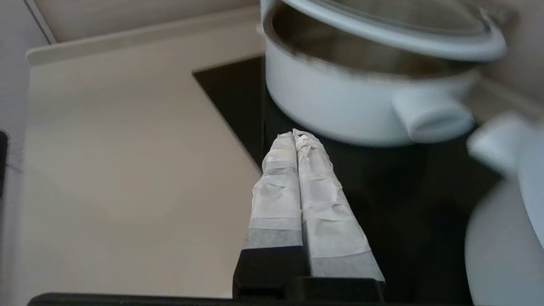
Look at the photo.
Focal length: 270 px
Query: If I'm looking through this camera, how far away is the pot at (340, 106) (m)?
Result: 0.338 meters from the camera.
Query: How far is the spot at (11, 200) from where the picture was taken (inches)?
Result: Roughly 11.9 inches.
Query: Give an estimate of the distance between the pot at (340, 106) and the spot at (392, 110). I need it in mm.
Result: roughly 63 millimeters
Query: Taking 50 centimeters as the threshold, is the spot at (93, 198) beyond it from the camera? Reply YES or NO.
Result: NO
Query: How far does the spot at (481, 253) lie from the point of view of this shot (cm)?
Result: The spot at (481, 253) sits about 23.1 centimeters away.
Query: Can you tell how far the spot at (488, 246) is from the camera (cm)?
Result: Approximately 22.7 centimeters.
